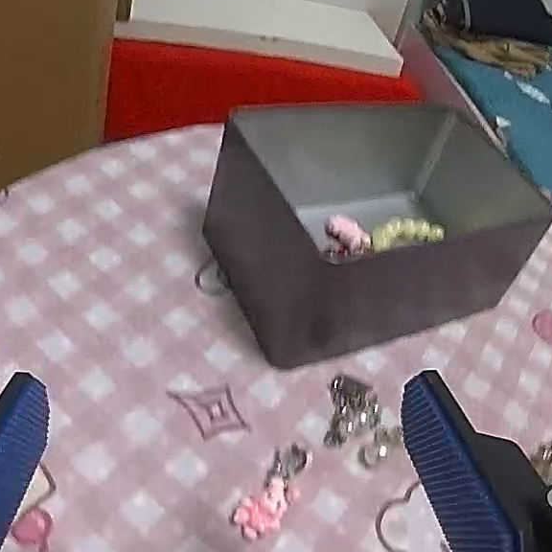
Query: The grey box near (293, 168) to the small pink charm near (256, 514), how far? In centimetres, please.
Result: Approximately 16.9 centimetres
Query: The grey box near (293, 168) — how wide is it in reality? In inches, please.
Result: Approximately 4.5 inches
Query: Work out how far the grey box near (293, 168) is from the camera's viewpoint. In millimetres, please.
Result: Approximately 297 millimetres
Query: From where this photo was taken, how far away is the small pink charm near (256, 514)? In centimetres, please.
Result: Approximately 19.4 centimetres
